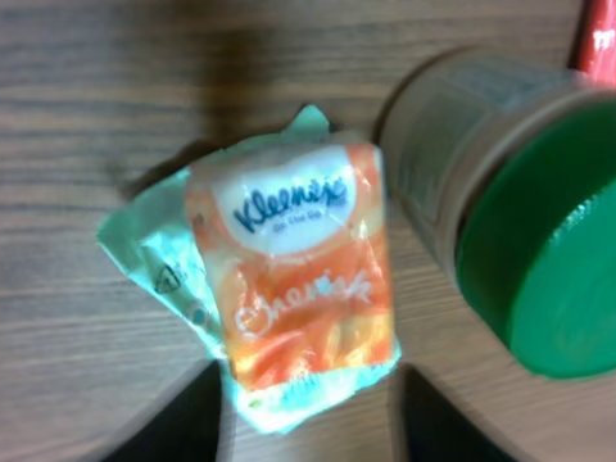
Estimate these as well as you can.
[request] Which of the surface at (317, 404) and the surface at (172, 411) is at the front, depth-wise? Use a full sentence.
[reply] In the comparison between the surface at (317, 404) and the surface at (172, 411), the closer to the camera is the surface at (172, 411).
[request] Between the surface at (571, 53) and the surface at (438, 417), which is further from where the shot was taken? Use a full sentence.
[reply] Checking the surface at (438, 417) against the surface at (571, 53), the farther from the camera turns out to be the surface at (571, 53).
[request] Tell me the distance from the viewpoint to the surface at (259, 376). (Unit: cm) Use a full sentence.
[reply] In camera coordinates, the surface at (259, 376) has a depth of 11.4cm.
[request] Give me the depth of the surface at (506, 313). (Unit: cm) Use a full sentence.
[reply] The camera sees the surface at (506, 313) at a depth of 8.6cm.
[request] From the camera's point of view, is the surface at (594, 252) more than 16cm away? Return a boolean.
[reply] false
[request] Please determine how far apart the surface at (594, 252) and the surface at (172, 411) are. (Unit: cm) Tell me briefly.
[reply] Straight-line distance, the surface at (594, 252) to the surface at (172, 411): 8.2cm.
